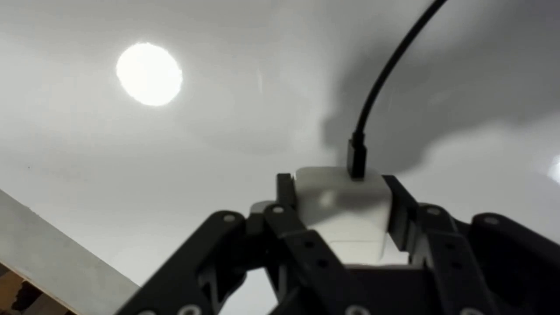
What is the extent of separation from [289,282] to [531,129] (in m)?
0.179

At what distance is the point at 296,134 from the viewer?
0.204 m

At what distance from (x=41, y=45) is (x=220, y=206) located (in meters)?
0.149

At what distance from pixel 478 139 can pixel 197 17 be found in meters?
0.179

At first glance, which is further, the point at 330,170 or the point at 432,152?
the point at 432,152

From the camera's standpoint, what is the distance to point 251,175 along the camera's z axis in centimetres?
22.2

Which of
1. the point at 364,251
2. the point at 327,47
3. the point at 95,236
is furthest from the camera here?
the point at 95,236

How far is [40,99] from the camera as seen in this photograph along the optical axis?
207 millimetres

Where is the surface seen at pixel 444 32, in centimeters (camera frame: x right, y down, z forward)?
(8.6, -6.7, 16.9)

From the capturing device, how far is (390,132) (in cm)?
19.8

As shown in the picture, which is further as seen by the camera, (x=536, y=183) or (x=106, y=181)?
(x=106, y=181)

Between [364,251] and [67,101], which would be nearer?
[364,251]

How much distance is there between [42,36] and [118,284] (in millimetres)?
215

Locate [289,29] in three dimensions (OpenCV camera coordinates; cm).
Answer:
(0.4, -7.0, 17.4)

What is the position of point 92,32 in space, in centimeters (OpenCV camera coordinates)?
(-10.8, -7.2, 18.4)

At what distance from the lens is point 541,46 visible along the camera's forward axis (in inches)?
6.62

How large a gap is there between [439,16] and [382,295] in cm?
14.7

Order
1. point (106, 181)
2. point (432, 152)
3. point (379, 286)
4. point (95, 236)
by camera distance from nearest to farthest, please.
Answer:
point (379, 286) < point (432, 152) < point (106, 181) < point (95, 236)

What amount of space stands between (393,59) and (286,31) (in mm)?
60

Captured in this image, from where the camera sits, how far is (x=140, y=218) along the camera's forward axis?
250 mm

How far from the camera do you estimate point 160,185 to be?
23.3 centimetres

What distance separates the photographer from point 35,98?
0.681 ft

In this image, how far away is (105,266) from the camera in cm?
28.3
